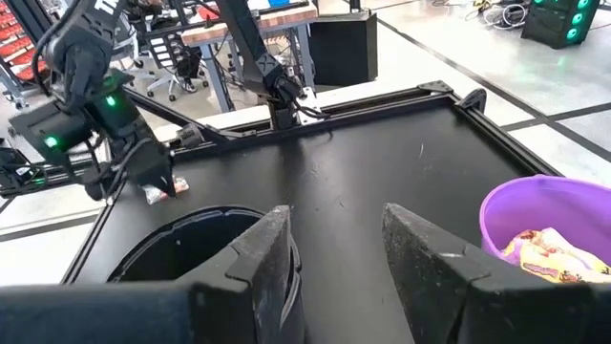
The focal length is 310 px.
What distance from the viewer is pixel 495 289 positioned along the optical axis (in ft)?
0.180

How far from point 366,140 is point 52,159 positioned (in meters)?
0.500

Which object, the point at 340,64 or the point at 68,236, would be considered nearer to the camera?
the point at 68,236

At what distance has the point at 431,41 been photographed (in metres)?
3.369

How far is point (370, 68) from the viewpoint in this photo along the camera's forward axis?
2.647m

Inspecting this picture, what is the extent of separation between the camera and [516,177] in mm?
480

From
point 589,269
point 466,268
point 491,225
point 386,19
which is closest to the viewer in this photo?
point 466,268

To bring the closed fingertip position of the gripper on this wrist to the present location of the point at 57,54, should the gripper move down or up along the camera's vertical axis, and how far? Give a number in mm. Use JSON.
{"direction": "up", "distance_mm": 149}

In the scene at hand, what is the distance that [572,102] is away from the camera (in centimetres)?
204.1

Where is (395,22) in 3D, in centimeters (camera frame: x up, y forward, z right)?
(197.2, 412.5, 122.2)

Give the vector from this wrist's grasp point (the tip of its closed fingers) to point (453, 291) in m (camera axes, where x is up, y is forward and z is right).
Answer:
(-0.007, -0.045, 0.020)

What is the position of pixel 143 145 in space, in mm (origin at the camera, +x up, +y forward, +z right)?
(34, 432, -224)

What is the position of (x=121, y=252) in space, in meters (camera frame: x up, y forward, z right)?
(-0.131, 0.489, -0.289)

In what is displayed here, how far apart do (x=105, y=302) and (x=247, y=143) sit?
0.649 meters

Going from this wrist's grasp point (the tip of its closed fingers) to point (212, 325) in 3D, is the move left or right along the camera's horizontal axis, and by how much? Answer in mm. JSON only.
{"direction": "left", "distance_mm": 24}

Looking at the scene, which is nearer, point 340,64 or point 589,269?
point 589,269

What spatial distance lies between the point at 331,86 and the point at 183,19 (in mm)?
1366

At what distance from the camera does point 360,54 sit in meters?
2.571

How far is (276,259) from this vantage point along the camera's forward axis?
8.3cm

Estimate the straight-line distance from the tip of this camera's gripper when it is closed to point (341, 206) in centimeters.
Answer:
38.6

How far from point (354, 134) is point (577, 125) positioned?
1952mm

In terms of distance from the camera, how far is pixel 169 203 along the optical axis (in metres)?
0.569

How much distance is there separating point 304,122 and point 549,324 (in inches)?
25.62

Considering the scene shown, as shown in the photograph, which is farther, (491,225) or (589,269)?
(491,225)

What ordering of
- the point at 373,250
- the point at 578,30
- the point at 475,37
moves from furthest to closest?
the point at 475,37 → the point at 578,30 → the point at 373,250

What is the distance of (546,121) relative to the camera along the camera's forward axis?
6.330ft

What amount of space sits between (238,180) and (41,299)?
56.3 cm
